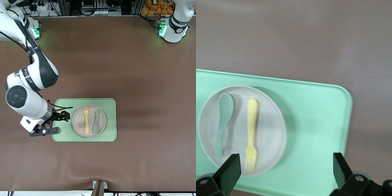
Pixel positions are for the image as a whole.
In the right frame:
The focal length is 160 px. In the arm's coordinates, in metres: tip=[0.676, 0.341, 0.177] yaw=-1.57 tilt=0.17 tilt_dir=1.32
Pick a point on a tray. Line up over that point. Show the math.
Tray: pixel (320, 122)
Where the gripper would land: (305, 120)
Gap right in the image: about 0.033 m
Gap up in the image: about -0.004 m
Image right, in the arm's axes = (cos(yaw), sin(yaw)) = (cos(-1.57), sin(-1.57)) = (0.001, -1.000)
Image up, in the arm's axes = (-sin(yaw), cos(yaw)) = (1.000, 0.001)
Move = gap right * image right + gap up * image up = 0.033 * (0.001, -1.000) + (-0.004) * (1.000, 0.001) = (-0.004, -0.033) m
Goal = tip + move = (0.676, 0.341) + (-0.004, -0.033) = (0.672, 0.308) m
Length of the move = sqrt((-0.004)^2 + (-0.033)^2) = 0.033 m
Lined up to begin with (within 0.02 m)? 0.033 >= 0.02, so no
